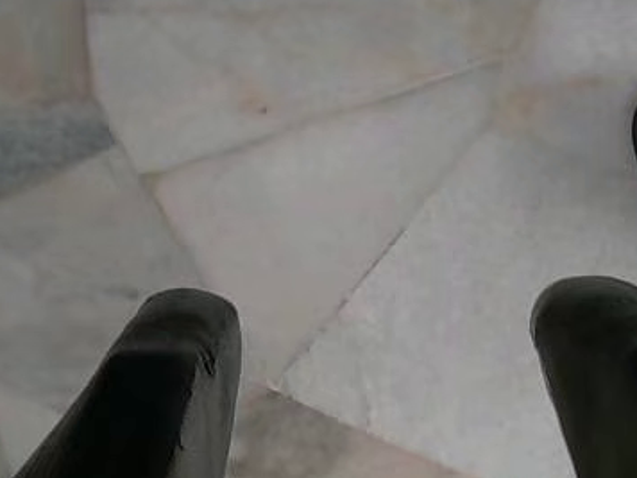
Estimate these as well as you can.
1. Along the viewing direction, how far away is the marble floor near (305, 79), in metres?
0.646
2. Distance of pixel (462, 339) from the lens, in metres?
0.666
3. Checking: how far is pixel (575, 99) from my camera right now, in metres?
0.599
4. Depth of pixel (296, 298) from the viewer, in metres?
0.699
5. How far does pixel (86, 333) lie from the point of view of this shot, in metres?
0.779
6. What's the spatial distance between pixel (201, 194) and pixel (360, 142), in metres?
0.162
7. Looking at this photo, what's the depth of pixel (380, 133), in metres?
0.642
